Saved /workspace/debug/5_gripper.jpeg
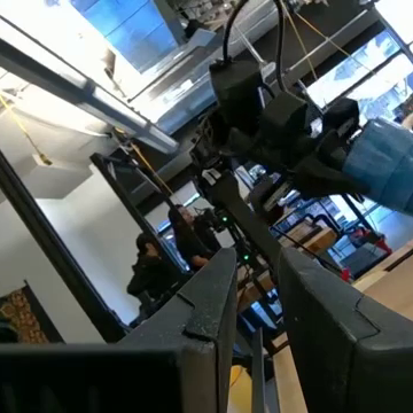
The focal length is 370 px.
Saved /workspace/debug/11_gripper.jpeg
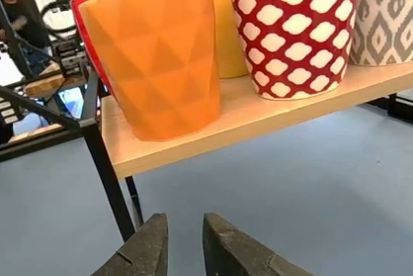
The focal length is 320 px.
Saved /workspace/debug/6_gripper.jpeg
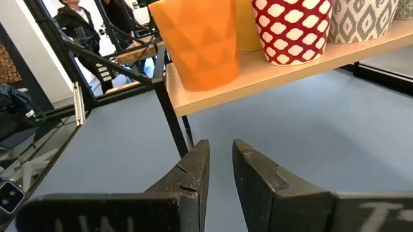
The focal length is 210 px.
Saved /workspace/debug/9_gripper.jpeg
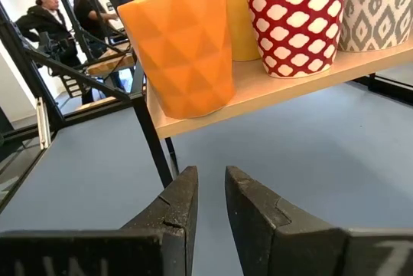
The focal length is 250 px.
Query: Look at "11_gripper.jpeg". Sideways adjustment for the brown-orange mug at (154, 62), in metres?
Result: Left: 0.016m.
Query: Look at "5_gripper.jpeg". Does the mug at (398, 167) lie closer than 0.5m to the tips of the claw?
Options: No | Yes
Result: Yes
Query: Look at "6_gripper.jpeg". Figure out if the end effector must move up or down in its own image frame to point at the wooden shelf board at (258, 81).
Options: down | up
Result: up
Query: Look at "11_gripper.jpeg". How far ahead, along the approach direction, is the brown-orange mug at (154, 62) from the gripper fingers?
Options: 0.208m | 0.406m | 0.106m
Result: 0.106m
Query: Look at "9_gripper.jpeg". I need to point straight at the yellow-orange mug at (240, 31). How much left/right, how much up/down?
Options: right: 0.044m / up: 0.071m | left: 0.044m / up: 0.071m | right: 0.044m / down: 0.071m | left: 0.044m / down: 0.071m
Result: right: 0.044m / up: 0.071m
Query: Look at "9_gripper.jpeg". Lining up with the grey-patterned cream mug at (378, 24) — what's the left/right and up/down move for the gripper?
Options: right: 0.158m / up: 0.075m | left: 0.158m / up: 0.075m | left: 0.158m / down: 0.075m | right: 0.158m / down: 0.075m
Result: right: 0.158m / up: 0.075m
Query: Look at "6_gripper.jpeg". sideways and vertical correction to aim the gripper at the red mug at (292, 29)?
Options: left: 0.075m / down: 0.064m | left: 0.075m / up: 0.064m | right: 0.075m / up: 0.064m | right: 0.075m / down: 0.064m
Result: right: 0.075m / up: 0.064m
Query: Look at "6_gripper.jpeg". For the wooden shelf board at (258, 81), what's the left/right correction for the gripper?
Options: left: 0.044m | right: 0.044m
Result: right: 0.044m
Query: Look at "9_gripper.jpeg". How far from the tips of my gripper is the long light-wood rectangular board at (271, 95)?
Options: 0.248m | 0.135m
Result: 0.135m
